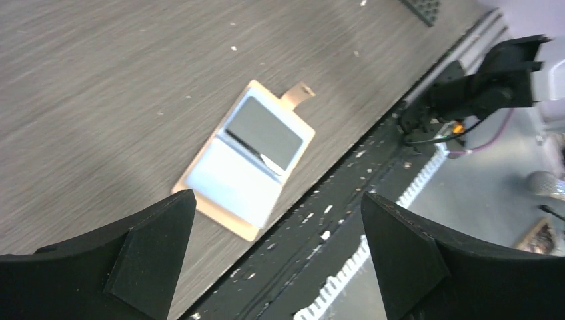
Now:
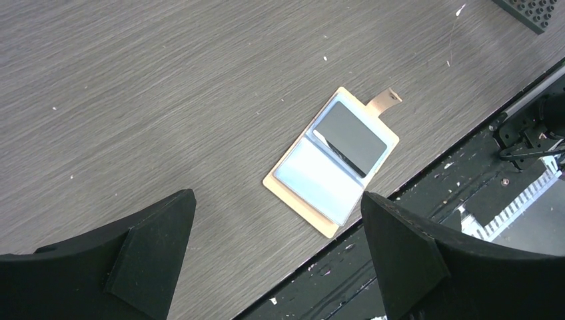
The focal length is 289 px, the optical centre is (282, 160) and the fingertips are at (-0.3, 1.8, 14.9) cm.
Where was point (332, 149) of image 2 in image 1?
[247, 147]
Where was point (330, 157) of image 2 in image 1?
[245, 157]
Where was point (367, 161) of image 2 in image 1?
[284, 157]
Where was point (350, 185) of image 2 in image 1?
[267, 183]
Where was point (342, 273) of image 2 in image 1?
[266, 273]
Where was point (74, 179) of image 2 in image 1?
out of view
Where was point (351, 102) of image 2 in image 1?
[264, 96]
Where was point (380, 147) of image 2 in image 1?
[296, 141]
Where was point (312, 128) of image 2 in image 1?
[224, 127]
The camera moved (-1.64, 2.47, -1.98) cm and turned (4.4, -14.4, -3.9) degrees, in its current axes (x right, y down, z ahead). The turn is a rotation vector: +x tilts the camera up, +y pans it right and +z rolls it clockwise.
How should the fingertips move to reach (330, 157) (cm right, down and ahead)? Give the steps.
Same point in image 1: (245, 157)
Lens distortion: small
Corrected for the turn = (245, 157) rotated by (-4.4, 14.4, 3.9) degrees = (318, 179)
Shift in y = 179 - 157 = 22 px
Pixels from centre = 179 - 160 = 19 px
Depth = (focal length × move down - pixels from centre × move ahead) / shift = (289 × 2.47 - 19 × (-1.98)) / 22 = (713.83 - (-37.62)) / 22 = 751.45 / 22 = 34.2 cm
Right of the camera = (x - centre x) × depth / focal length = (330 - 282) × 34.2 / 289 = 5.7 cm
Down from the camera = (y - centre y) × depth / focal length = (157 - 160) × 34.2 / 289 = -0.4 cm
From the fingertips = (right, down, depth) - fingertips = (5.7, -0.4, 34.2) - (-0.3, 1.8, 14.9) = (6.0, -2.2, 19.3) cm
Would the fingertips close on that exact spot? no
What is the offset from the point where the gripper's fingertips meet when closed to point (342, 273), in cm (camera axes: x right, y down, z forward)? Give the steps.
Same point in image 1: (266, 273)
Lens distortion: small
Corrected for the turn = (266, 273) rotated by (-4.4, 14.4, 3.9) degrees = (331, 303)
Shift in y = 303 - 273 = 30 px
Pixels from centre = 303 - 160 = 143 px
Depth = (focal length × move down - pixels from centre × move ahead) / shift = (289 × 2.47 - 143 × (-1.98)) / 30 = (713.83 - (-283.14)) / 30 = 996.97 / 30 = 33.2 cm
Right of the camera = (x - centre x) × depth / focal length = (342 - 282) × 33.2 / 289 = 6.9 cm
Down from the camera = (y - centre y) × depth / focal length = (273 - 160) × 33.2 / 289 = 13.0 cm
From the fingertips = (right, down, depth) - fingertips = (6.9, 13.0, 33.2) - (-0.3, 1.8, 14.9) = (7.2, 11.2, 18.3) cm
Would the fingertips close on that exact spot? no
